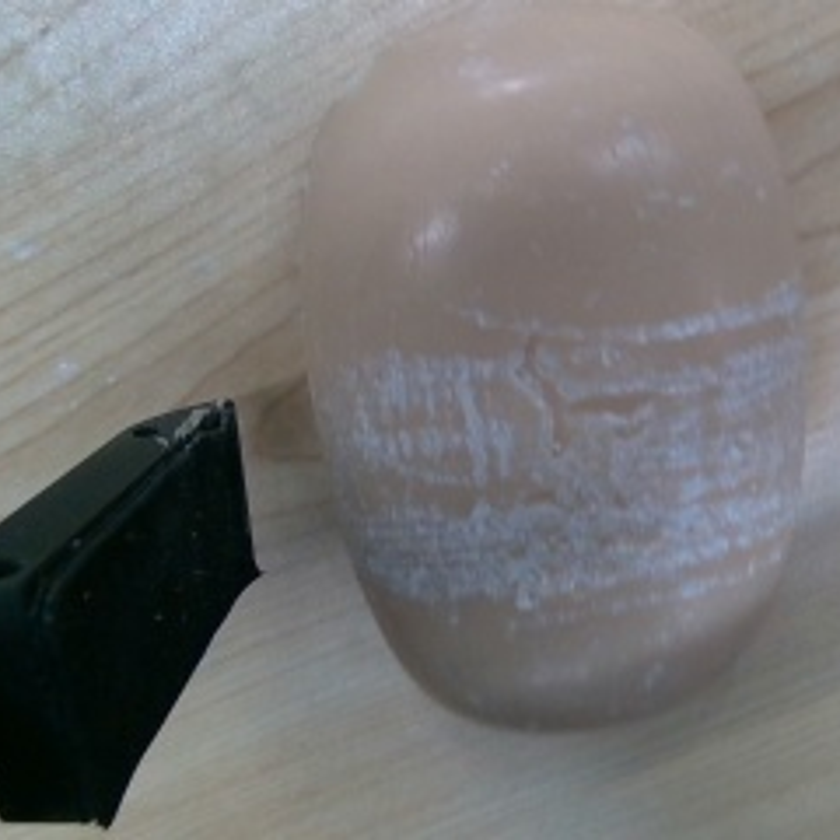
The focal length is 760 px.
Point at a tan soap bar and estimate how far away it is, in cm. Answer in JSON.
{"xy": [551, 278], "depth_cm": 6.5}
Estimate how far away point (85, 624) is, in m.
0.06
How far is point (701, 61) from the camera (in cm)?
6.9
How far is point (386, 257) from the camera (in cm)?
6.5
